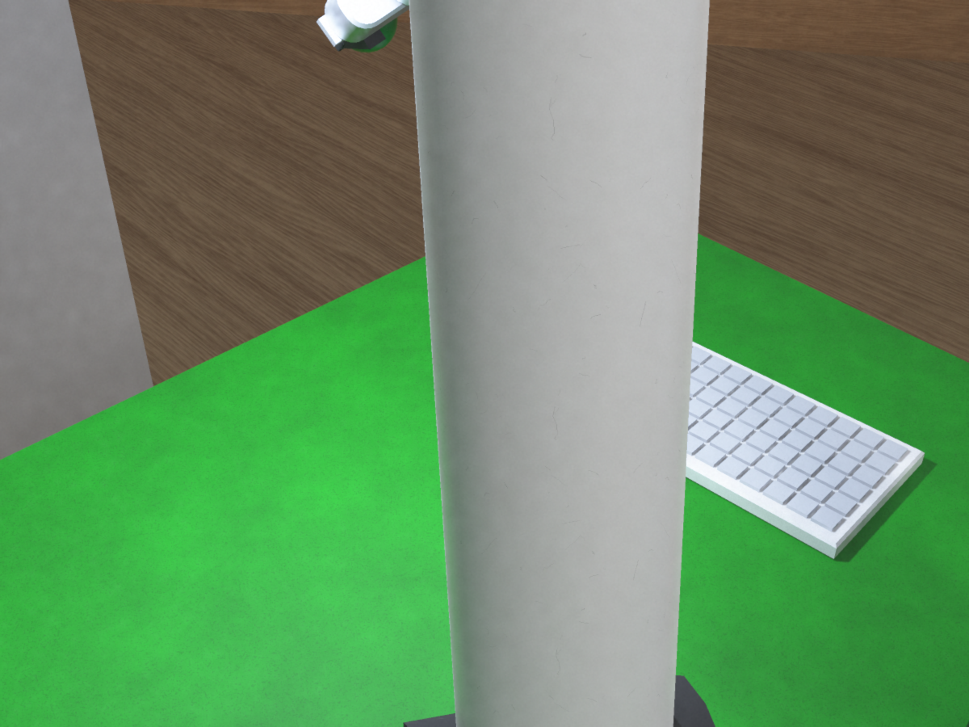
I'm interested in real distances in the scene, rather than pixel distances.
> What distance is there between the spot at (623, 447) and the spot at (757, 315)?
72.6 centimetres
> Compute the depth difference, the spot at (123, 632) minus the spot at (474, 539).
39.0 centimetres
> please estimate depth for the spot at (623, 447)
32.1 centimetres
